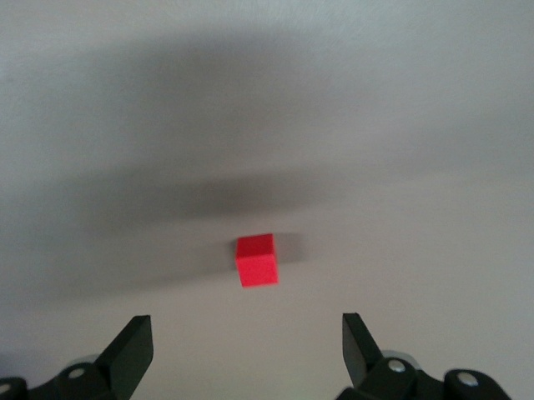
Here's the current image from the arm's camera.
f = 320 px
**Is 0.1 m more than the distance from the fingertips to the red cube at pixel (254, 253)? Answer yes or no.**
No

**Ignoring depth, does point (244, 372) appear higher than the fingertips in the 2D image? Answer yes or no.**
No

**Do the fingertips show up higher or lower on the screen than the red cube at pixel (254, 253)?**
Lower

